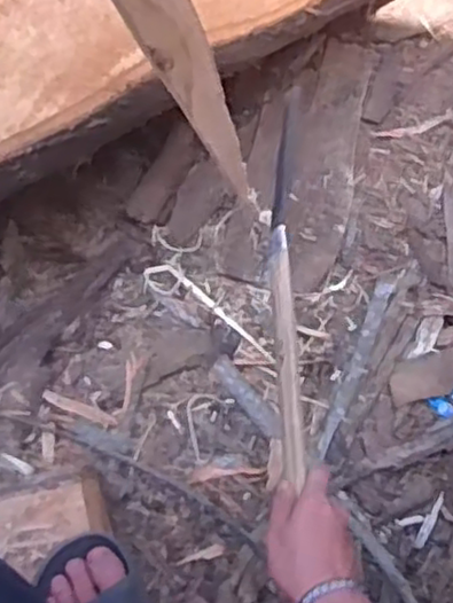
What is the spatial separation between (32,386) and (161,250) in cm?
24.0

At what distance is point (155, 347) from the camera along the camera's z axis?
1.010 meters

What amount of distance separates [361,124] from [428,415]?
40.0 cm

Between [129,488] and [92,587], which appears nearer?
[92,587]

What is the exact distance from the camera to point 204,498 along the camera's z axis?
0.971 m

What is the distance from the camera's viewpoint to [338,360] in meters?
1.002

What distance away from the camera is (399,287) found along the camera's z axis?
101.8cm

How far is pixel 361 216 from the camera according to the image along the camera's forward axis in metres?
1.043

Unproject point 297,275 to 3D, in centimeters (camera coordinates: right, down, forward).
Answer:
(9.2, -3.3, 102.8)

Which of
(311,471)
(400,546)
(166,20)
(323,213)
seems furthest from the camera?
(323,213)

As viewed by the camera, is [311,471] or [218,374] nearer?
[311,471]

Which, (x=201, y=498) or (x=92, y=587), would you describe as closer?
(x=92, y=587)

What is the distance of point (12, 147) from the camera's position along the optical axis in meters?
0.812

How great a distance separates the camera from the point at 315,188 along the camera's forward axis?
1.048m

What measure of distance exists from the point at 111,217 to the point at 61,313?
0.479 ft

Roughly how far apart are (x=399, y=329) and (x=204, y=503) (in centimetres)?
33.0

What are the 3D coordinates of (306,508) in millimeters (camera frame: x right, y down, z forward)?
(66, 170, 638)

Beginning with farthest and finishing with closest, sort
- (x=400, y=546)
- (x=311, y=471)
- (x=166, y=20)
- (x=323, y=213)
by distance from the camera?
(x=323, y=213)
(x=400, y=546)
(x=311, y=471)
(x=166, y=20)

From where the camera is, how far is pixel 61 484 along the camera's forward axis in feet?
2.546

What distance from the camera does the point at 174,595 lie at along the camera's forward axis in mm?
940

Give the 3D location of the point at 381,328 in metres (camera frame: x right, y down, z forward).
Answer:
(0.195, 0.034, 0.985)

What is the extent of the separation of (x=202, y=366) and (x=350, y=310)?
7.99 inches

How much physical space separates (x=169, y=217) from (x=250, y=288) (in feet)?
0.490
